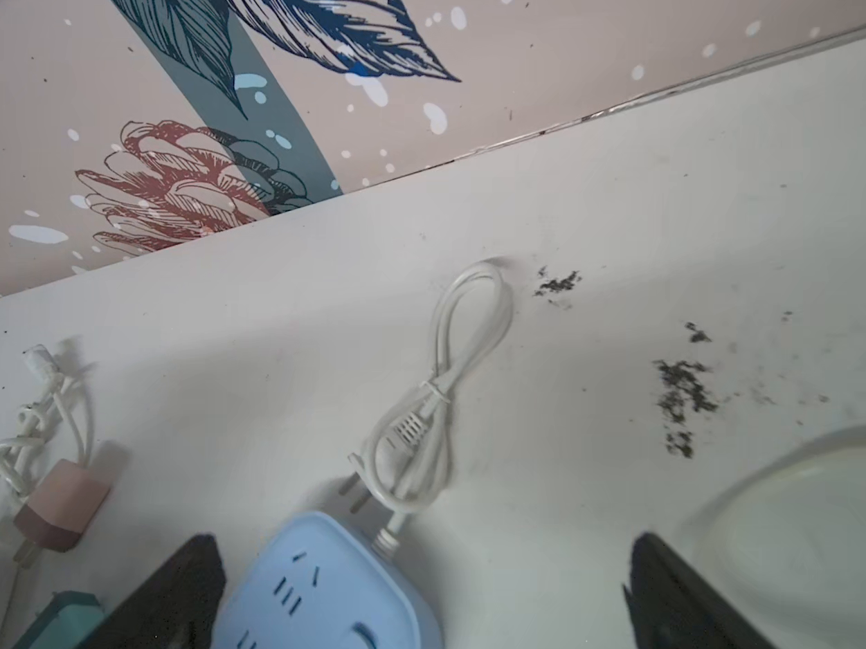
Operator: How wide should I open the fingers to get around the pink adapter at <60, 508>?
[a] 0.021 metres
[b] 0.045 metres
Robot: b
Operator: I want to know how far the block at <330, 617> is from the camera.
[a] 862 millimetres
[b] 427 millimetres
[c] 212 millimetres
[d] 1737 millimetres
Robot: c
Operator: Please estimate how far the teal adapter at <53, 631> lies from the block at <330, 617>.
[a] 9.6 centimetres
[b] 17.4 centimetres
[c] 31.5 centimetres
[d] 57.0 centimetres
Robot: b
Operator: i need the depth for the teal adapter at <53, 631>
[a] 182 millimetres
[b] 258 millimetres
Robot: b
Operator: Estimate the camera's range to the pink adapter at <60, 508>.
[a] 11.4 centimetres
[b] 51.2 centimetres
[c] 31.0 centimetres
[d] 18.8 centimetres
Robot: c
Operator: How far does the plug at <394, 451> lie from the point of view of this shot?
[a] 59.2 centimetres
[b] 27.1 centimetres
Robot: b
